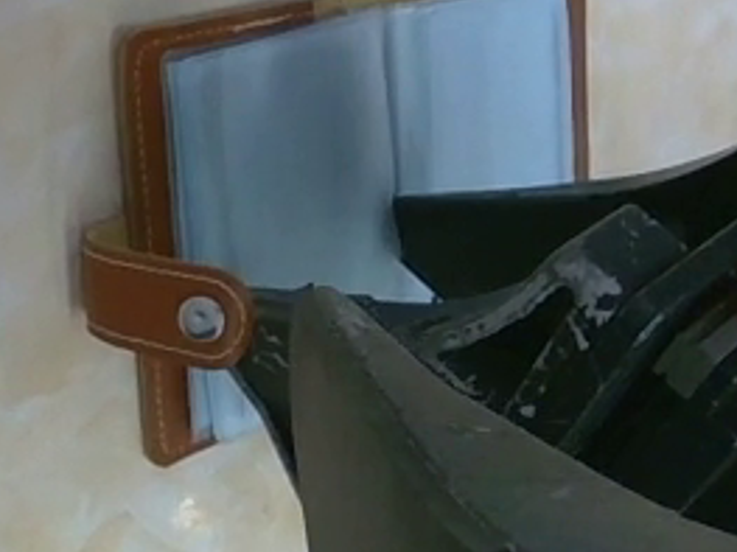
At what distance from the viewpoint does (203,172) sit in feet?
0.887

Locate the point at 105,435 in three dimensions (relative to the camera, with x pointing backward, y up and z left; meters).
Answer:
(-0.275, -0.037, 0.061)

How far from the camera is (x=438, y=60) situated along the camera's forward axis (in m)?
0.320

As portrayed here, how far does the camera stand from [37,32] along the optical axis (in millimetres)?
241

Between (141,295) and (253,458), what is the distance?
0.079 metres

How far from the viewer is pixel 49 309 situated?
257 mm

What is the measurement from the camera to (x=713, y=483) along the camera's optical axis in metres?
0.217

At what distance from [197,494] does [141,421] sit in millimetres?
29

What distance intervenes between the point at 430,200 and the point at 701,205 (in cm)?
6.8

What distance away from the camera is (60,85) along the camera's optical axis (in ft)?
0.812

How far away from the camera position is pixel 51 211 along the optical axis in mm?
252

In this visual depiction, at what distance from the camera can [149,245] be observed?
0.267 m

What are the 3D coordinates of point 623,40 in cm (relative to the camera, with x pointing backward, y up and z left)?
(-41.0, 7.7, -8.0)

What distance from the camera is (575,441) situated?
0.685ft

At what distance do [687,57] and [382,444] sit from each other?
1.217 ft

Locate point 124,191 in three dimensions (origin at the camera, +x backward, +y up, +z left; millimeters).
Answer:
(-266, 19, 55)
